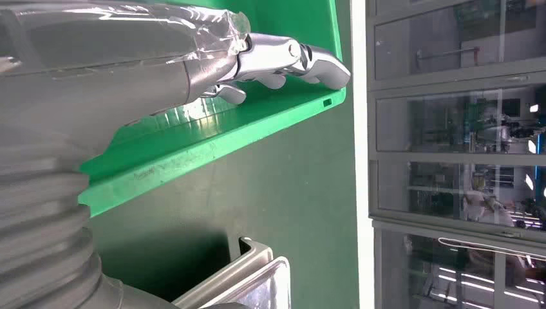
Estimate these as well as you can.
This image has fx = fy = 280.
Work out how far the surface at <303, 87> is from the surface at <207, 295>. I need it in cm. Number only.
29.0
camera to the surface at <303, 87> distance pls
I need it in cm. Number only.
40.0
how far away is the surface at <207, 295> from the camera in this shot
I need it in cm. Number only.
25.6
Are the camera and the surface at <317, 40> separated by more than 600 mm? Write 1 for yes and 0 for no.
0
